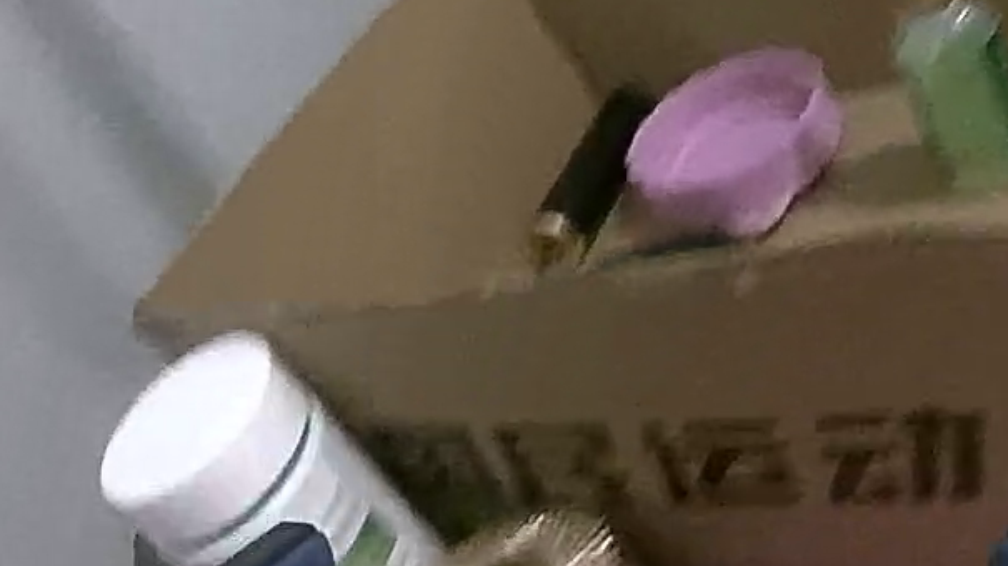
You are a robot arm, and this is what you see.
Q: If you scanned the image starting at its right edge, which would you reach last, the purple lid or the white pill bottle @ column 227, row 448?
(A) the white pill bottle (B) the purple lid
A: A
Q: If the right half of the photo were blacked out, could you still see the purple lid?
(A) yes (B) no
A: B
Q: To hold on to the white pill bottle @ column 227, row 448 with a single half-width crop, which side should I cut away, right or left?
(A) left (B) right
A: B
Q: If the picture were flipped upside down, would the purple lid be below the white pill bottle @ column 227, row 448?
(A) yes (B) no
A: A
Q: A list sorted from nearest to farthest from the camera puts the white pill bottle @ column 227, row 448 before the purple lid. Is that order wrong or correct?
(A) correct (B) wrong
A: A
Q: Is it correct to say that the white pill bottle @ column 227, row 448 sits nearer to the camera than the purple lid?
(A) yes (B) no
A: A
